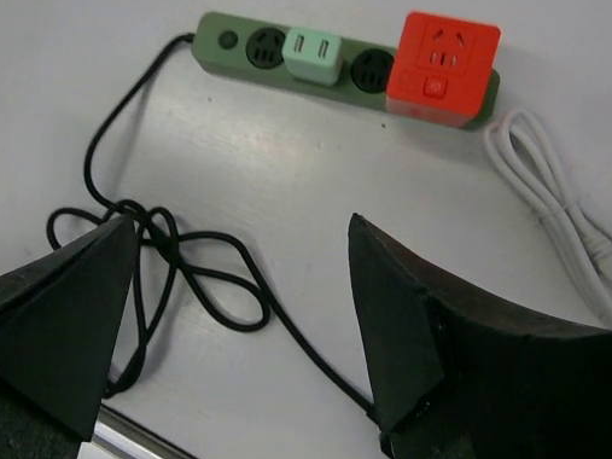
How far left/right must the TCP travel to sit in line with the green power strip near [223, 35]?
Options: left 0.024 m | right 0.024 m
left 0.024 m
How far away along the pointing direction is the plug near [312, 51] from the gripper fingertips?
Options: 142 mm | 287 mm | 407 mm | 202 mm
202 mm
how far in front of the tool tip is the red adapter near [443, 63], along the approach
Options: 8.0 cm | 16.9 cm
16.9 cm
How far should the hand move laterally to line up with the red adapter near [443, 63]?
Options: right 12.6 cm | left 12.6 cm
right 12.6 cm
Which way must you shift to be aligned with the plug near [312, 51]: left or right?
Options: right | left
right
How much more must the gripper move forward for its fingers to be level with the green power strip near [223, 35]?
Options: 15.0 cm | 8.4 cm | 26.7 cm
26.7 cm
